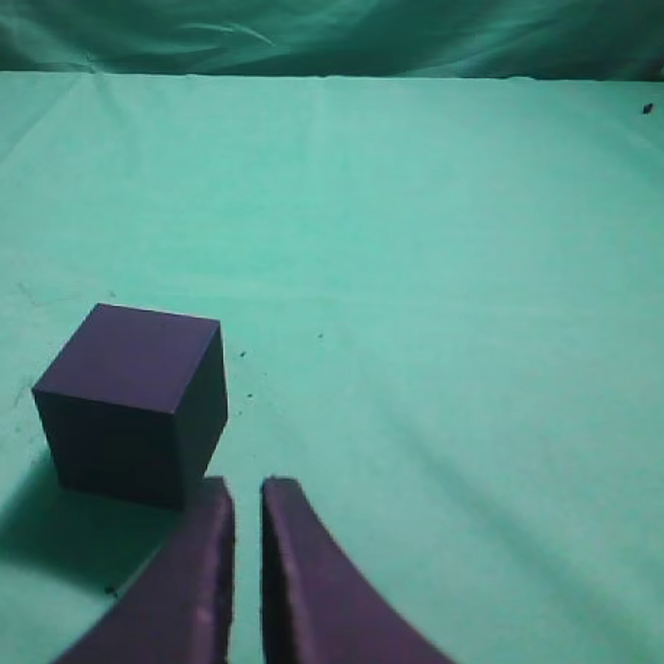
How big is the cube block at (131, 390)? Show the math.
True size ≈ 7.3 cm
Edges: (115, 498), (144, 310)
Apparent size = √((144 - 115)² + (498 - 310)²) = 190 px
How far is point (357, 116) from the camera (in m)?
0.554
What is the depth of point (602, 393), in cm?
30.8
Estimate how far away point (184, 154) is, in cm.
52.0
